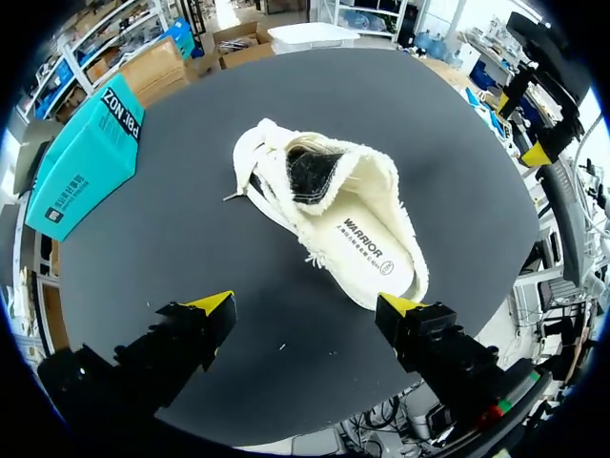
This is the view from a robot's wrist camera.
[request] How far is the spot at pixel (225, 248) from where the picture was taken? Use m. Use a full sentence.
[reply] The spot at pixel (225, 248) is at a depth of 0.217 metres.
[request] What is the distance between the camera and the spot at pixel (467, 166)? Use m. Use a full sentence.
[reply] The spot at pixel (467, 166) sits 0.268 metres from the camera.
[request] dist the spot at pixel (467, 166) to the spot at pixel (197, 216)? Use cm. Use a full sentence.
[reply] The estimated distance from the spot at pixel (197, 216) to the spot at pixel (467, 166) is 44.1 centimetres.
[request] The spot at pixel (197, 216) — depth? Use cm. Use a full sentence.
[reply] Relative to the camera, the spot at pixel (197, 216) sits at a depth of 22.9 centimetres.
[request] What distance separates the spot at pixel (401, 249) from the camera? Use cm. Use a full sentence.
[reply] The estimated depth of the spot at pixel (401, 249) from the camera is 16.5 centimetres.
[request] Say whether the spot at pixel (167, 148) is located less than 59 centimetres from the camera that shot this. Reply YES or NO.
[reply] YES
